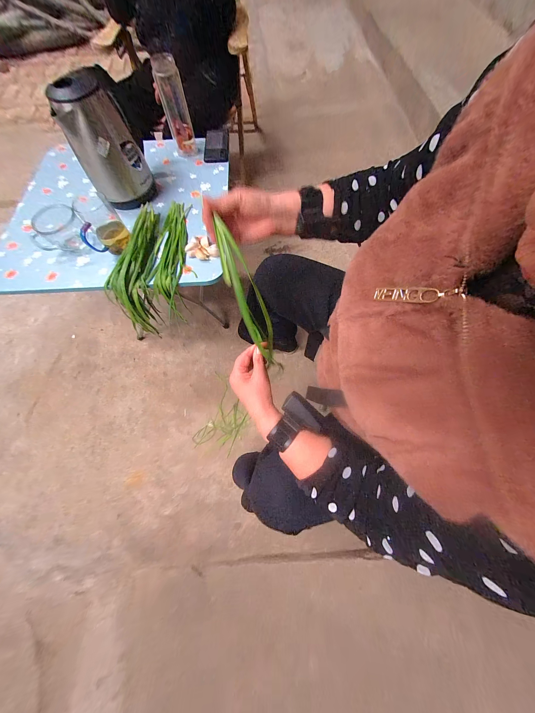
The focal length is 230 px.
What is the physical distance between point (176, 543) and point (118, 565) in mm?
181

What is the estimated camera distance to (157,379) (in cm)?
94.1

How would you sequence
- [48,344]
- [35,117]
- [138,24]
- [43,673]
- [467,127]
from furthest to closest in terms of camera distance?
1. [35,117]
2. [138,24]
3. [48,344]
4. [43,673]
5. [467,127]

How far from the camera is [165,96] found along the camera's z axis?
0.576m

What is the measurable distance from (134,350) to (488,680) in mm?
1589

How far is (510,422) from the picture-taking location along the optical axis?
135mm

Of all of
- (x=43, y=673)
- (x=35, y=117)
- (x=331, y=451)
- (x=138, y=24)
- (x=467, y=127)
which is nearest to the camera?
(x=467, y=127)

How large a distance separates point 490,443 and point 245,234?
0.398 metres

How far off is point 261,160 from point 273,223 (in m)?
1.886

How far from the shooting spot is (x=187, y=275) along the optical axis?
1.718ft

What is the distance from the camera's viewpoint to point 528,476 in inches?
4.83

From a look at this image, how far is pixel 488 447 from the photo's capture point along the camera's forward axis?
142 mm

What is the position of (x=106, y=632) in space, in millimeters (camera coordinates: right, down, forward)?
(-459, 789, 644)

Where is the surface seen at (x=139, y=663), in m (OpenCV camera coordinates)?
(-0.351, 0.837, 0.615)

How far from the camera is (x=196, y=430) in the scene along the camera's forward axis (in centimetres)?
86.1

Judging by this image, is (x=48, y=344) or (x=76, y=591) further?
(x=48, y=344)

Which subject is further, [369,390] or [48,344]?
[48,344]

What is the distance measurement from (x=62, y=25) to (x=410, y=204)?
2564 mm

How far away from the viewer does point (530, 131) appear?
13.2 centimetres

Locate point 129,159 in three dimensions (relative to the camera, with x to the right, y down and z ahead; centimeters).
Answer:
(-32.2, -45.9, 52.4)

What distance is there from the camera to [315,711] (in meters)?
0.545

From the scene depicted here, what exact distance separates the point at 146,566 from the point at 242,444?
0.455 metres

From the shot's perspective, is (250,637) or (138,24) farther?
(138,24)
